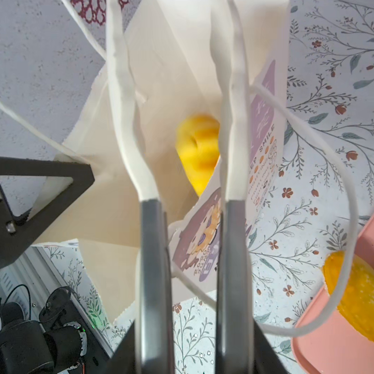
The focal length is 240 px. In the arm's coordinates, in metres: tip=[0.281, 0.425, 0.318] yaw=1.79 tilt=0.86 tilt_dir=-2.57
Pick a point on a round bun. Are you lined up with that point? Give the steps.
Round bun: pixel (361, 295)
Spot straight below the gripper: (192, 324)
Gap right in the picture ≈ 0.108 m
Gap up in the picture ≈ -0.004 m
Picture right, in the arm's axes = (cos(yaw), sin(yaw)) = (cos(1.79), sin(1.79)) = (-0.217, 0.976)
Picture up, in the arm's axes = (-sin(yaw), cos(yaw)) = (-0.976, -0.217)
Move = gap right · picture right + gap up · picture up = 0.108 · (-0.217, 0.976) + (-0.004) · (-0.976, -0.217) = (-0.020, 0.106) m
Target = tip + move = (0.281, 0.425) + (-0.020, 0.106) = (0.261, 0.531) m
Distance to move = √((-0.020)² + 0.106²) = 0.108 m
Lined up (within 0.02 m)? 0.108 ≥ 0.02, so no
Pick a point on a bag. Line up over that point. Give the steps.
Bag: pixel (181, 56)
Spot straight below the gripper: (192, 324)
Gap right in the picture ≈ -0.033 m
Gap up in the picture ≈ 0.196 m
Picture right, in the arm's axes = (cos(yaw), sin(yaw)) = (cos(1.79), sin(1.79)) = (-0.217, 0.976)
Picture up, in the arm's axes = (-sin(yaw), cos(yaw)) = (-0.976, -0.217)
Move = gap right · picture right + gap up · picture up = -0.033 · (-0.217, 0.976) + 0.196 · (-0.976, -0.217) = (-0.184, -0.075) m
Target = tip + move = (0.281, 0.425) + (-0.184, -0.075) = (0.097, 0.350) m
Distance to move = √((-0.184)² + (-0.075)²) = 0.199 m
Lined up to begin with (within 0.02 m)? 0.199 ≥ 0.02, so no
